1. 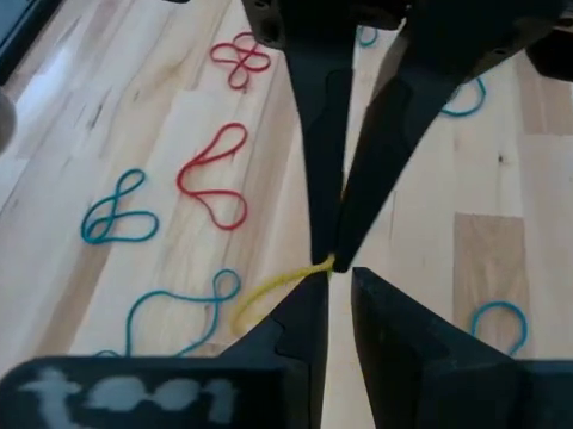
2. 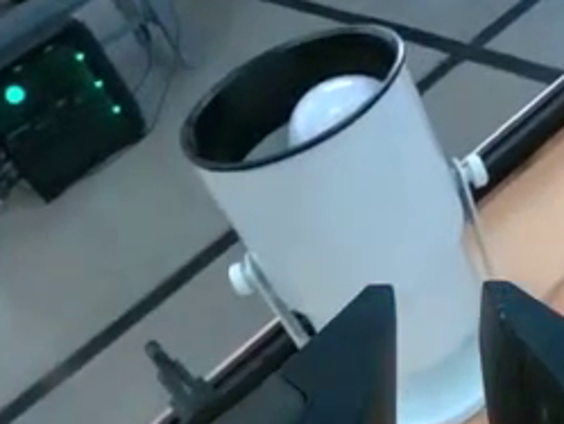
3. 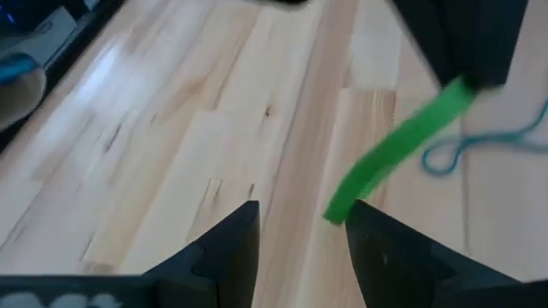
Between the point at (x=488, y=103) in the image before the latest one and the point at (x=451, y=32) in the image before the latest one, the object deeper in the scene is the point at (x=451, y=32) in the image before the latest one.
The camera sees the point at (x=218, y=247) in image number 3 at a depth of 7.2 cm.
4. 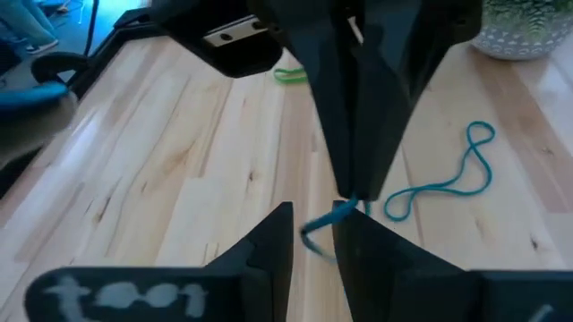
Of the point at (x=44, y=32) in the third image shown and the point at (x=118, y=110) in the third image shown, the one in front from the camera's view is the point at (x=118, y=110) in the third image shown.
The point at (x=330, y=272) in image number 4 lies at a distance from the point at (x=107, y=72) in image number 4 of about 48.1 cm.
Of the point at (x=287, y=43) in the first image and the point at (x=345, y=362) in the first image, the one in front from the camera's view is the point at (x=287, y=43) in the first image.
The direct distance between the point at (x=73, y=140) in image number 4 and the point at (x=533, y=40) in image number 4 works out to 54.7 cm.
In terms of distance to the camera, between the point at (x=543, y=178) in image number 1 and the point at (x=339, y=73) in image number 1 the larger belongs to the point at (x=543, y=178) in image number 1.
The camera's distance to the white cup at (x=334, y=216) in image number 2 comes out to 30.4 cm.
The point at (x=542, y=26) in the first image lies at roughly 8.2 cm from the camera.
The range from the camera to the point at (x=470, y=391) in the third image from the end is 38.7 cm.
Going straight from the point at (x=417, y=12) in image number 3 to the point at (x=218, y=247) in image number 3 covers 7.2 cm.
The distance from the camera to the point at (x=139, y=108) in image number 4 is 39.7 cm.
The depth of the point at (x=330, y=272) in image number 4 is 21.9 cm.
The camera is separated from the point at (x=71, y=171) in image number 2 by 286.5 cm.
